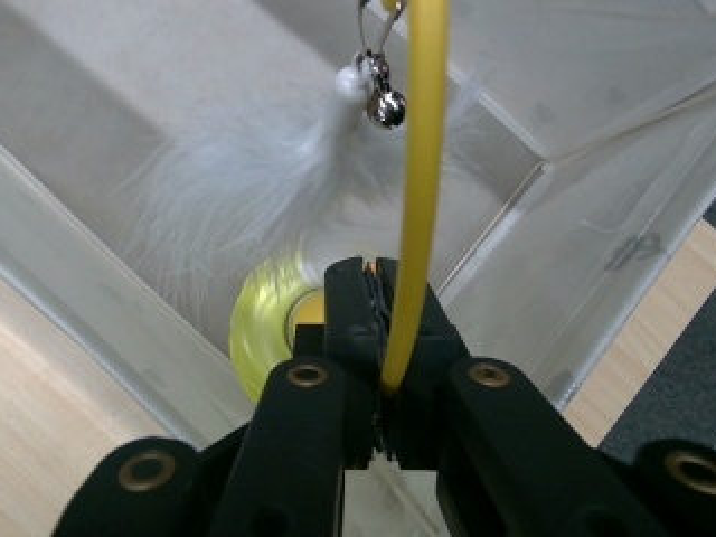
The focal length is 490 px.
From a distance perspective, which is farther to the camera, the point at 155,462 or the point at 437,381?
the point at 437,381

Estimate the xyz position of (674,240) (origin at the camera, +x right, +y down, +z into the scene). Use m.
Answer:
(0.108, -0.010, 0.174)

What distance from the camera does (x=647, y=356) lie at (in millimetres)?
377

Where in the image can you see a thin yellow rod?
[424,168]

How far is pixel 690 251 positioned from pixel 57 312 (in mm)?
428

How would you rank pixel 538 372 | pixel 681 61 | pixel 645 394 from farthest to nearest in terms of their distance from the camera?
1. pixel 645 394
2. pixel 681 61
3. pixel 538 372

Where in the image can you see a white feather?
[245,191]

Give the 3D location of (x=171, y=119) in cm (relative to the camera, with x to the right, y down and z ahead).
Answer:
(-13.6, -10.8, 34.4)

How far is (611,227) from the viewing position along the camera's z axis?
8.72 inches

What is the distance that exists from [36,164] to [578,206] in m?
0.35

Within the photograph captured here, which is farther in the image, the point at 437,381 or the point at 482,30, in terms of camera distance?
the point at 482,30

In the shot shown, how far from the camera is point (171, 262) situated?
0.33 meters

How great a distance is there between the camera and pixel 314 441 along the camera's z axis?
6.0 cm

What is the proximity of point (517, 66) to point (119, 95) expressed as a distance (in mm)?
279

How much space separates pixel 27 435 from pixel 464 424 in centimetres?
35.8

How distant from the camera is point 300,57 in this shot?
0.36m

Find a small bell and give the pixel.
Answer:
[388, 106]

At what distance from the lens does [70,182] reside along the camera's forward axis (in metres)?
0.33

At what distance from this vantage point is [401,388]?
8.1cm

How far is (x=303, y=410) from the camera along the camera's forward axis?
0.217 ft
